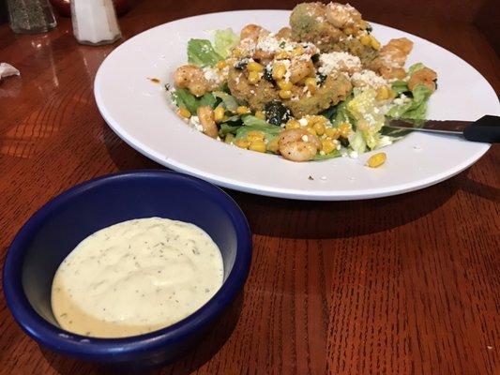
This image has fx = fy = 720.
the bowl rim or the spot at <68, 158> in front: bowl rim
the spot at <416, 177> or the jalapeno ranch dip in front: jalapeno ranch dip
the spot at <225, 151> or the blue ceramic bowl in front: blue ceramic bowl
